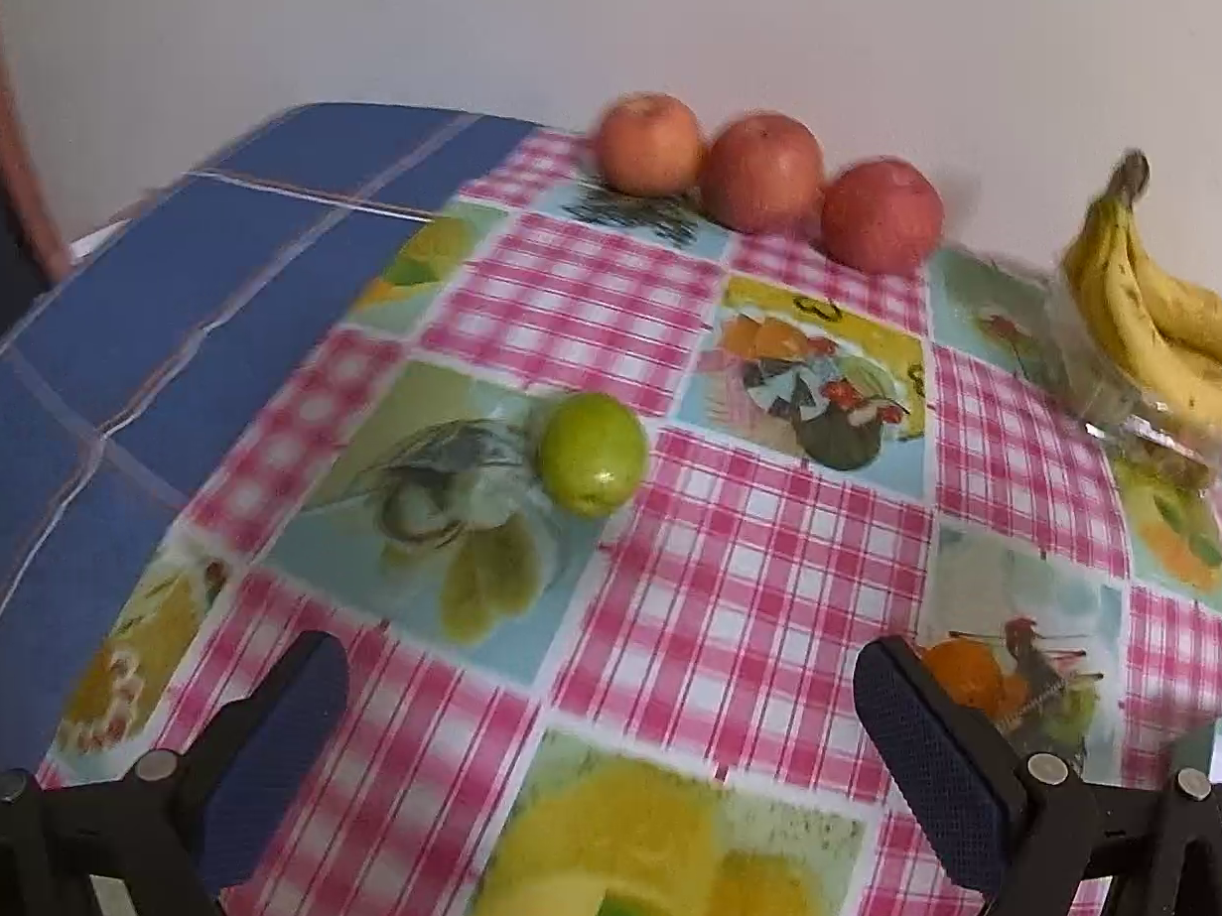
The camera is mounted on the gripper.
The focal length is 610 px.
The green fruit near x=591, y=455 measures 4.1 cm across.
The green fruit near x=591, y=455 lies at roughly 20.9 cm from the camera.
